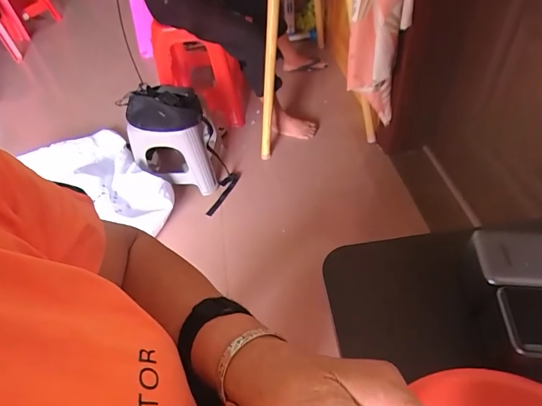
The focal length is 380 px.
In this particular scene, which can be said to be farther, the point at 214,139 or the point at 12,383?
the point at 214,139

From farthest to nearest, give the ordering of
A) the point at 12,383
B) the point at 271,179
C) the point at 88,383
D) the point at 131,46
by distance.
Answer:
the point at 131,46, the point at 271,179, the point at 88,383, the point at 12,383

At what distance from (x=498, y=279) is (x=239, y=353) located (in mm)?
213

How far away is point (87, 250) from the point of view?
0.267 m

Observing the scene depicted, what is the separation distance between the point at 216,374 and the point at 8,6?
2766 mm

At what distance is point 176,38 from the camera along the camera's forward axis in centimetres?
141.2

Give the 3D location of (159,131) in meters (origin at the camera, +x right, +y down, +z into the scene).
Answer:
(-0.375, -0.241, 1.274)

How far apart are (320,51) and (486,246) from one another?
1.820 meters

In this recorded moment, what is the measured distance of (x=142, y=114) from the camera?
126.4 cm

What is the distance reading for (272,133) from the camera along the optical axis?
1656 mm

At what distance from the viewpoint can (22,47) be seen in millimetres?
2244

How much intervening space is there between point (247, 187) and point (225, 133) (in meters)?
0.269

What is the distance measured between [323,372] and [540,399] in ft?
0.595

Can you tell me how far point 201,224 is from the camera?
1464mm

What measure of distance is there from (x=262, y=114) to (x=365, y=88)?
0.430 metres

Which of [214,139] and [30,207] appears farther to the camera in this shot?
[214,139]

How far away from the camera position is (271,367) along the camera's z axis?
0.731 ft

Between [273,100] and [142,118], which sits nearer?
[142,118]

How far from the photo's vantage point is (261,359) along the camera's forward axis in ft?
0.754

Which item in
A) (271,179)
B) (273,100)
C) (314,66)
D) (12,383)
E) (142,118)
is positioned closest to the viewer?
(12,383)

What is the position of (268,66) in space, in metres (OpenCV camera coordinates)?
(-0.010, -0.490, 1.361)

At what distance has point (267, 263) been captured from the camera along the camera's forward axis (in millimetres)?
1704

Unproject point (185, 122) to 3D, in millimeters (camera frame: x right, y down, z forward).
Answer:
(-290, -273, 1282)
